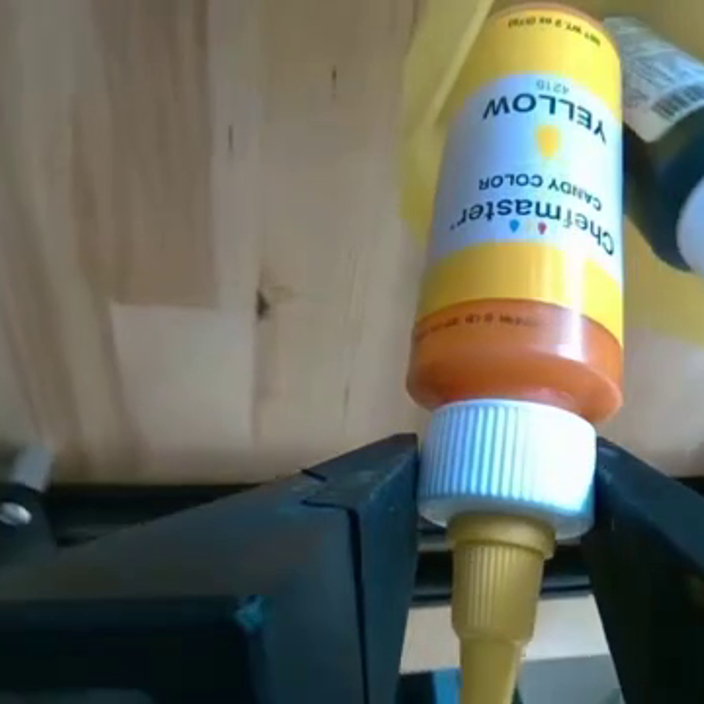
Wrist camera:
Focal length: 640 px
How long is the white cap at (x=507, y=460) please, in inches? 1 inch
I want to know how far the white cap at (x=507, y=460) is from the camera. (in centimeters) 9 centimeters
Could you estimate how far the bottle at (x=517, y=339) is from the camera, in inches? 4 inches
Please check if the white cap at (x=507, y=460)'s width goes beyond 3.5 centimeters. No
